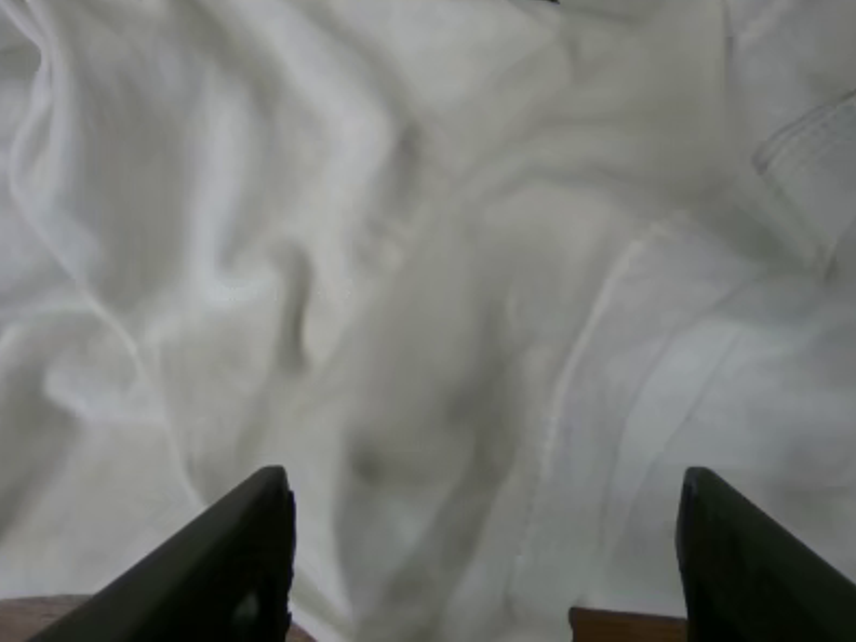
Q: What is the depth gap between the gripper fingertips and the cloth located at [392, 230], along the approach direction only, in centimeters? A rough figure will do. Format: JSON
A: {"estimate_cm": 5}
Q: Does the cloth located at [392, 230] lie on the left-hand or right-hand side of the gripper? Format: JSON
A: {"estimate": "left"}
